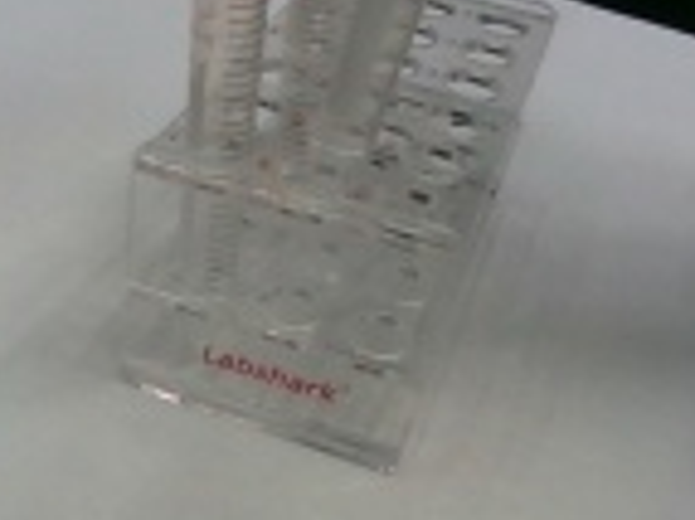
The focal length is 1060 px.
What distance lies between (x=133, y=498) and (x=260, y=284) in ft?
0.202

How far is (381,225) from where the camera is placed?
242 millimetres

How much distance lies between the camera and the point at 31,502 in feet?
0.807

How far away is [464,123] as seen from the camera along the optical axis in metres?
0.295

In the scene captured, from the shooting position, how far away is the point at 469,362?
0.321 m

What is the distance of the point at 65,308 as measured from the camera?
30.7 centimetres

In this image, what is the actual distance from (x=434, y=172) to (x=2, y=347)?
0.128 metres

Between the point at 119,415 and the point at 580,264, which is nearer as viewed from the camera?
the point at 119,415

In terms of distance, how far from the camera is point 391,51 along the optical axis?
26.0 cm

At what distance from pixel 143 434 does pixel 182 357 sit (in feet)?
0.076

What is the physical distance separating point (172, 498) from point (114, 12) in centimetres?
28.5

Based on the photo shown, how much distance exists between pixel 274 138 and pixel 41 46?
214 millimetres

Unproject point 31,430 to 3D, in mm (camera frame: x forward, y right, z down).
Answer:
(266, -83, 44)

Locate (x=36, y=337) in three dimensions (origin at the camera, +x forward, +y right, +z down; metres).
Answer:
(0.294, -0.089, 0.022)

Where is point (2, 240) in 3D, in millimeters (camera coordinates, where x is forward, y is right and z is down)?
(329, -110, -6)

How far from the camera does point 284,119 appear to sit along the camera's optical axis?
0.907 feet

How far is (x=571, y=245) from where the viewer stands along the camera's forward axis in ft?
1.257

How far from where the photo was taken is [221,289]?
0.867ft

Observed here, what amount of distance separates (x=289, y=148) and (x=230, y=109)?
0.024m

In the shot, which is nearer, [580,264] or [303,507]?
[303,507]
